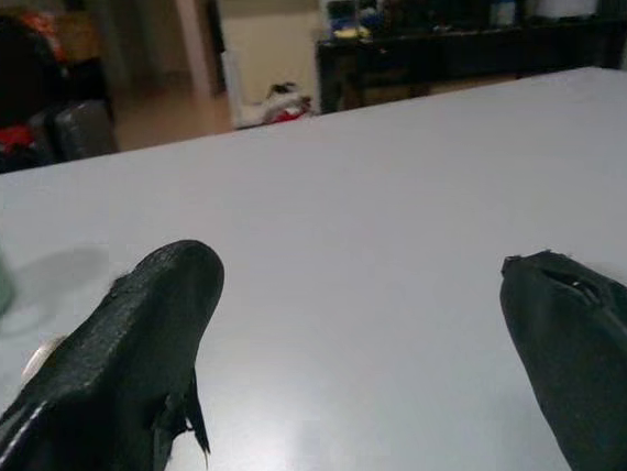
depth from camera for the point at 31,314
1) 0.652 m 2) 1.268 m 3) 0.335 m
3)
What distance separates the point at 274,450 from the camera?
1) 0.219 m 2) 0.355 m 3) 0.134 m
1)
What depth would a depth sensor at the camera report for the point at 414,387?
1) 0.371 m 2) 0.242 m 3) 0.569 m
2)
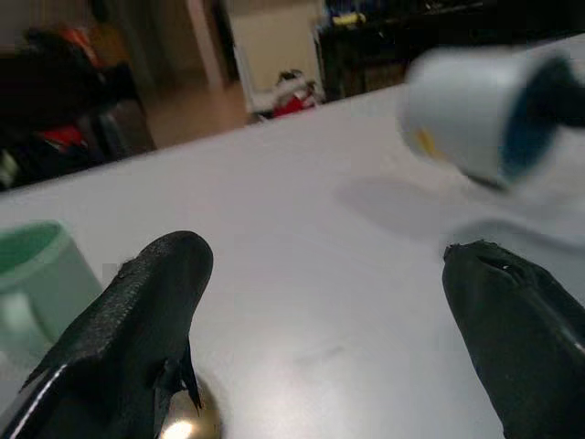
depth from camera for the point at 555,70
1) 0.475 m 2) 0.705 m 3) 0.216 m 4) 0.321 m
3)
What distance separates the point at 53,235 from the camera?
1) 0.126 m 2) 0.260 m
2)
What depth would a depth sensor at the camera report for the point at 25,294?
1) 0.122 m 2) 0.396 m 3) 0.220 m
3)
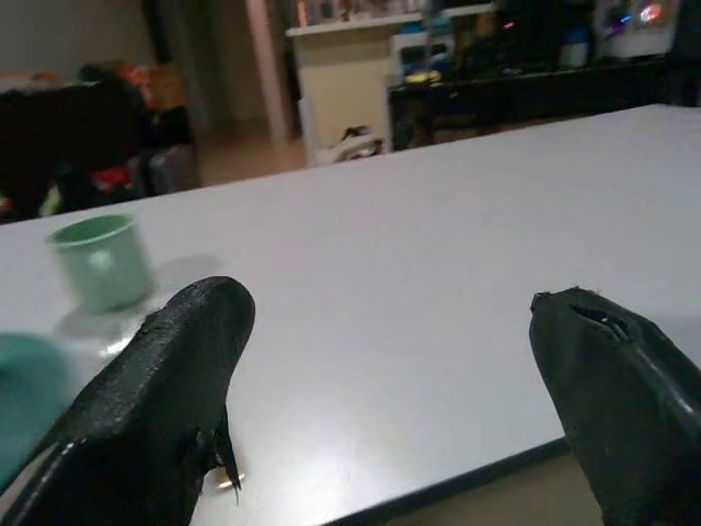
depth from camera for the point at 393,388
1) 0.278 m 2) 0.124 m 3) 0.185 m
1)
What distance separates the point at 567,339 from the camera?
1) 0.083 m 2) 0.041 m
1)
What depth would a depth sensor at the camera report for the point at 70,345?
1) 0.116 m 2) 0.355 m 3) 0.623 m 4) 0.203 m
2)
